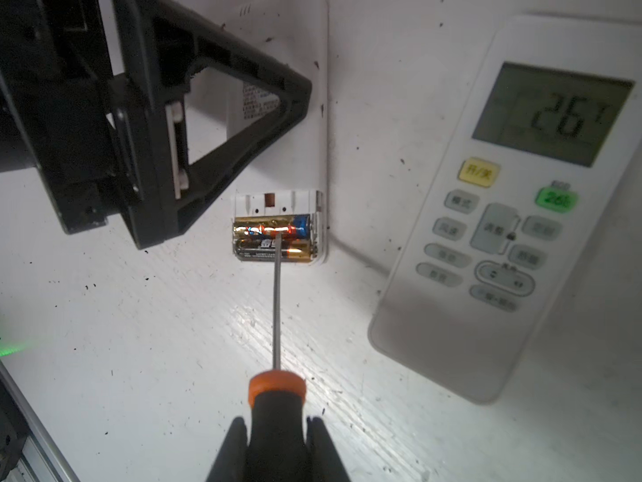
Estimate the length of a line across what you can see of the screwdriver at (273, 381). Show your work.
Real size: about 1.7 cm
Edge pixels: (250, 381), (305, 381)
Size in pixels = 305 - 250 = 55 px
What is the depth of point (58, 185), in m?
0.089
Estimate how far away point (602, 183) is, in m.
0.099
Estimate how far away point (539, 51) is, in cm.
10.5
